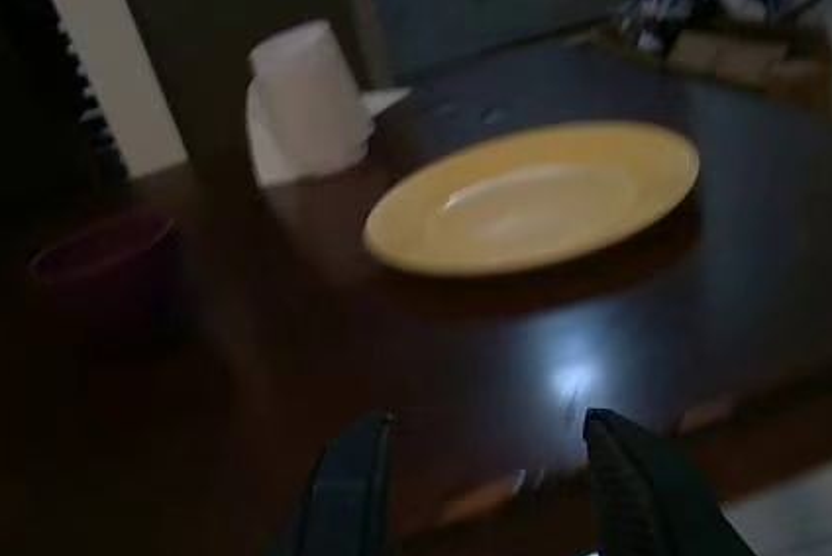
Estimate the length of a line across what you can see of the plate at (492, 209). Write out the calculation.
Real size ≈ 19.1 cm
Opposite edges: (366, 241), (697, 158)
Size in pixels = √((697 − 366)² + (241 − 158)²) = 341 px
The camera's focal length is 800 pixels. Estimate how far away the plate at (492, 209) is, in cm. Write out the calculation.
Distance from the camera = focal length × real size ÷ size in pixels = 800 × 19.1 ÷ 341 = 44.8 cm
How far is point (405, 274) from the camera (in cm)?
45.3
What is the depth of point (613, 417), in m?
0.103
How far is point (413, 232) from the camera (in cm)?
48.7
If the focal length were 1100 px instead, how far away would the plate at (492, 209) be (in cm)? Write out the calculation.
Distance from the camera = focal length × real size ÷ size in pixels = 1100 × 19.1 ÷ 341 = 61.6 cm
